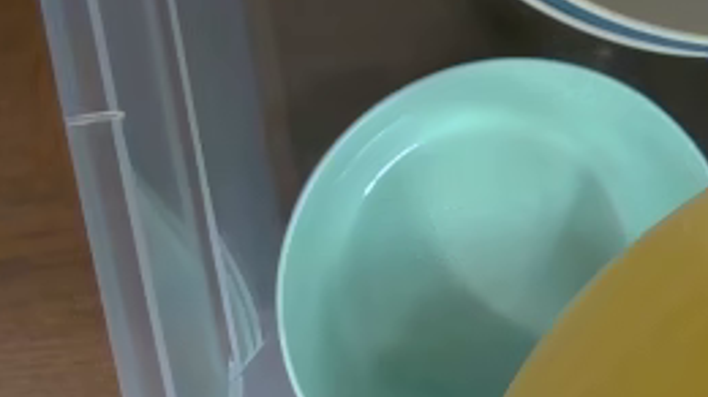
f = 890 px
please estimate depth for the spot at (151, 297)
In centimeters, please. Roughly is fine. That's 28 cm.
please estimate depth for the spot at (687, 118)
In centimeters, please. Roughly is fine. That's 28 cm.
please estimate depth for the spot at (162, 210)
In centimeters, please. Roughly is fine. That's 28 cm.
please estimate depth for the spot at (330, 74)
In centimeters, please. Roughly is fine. That's 28 cm.
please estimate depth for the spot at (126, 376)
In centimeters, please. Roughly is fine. That's 29 cm.
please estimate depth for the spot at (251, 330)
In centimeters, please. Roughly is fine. That's 28 cm.
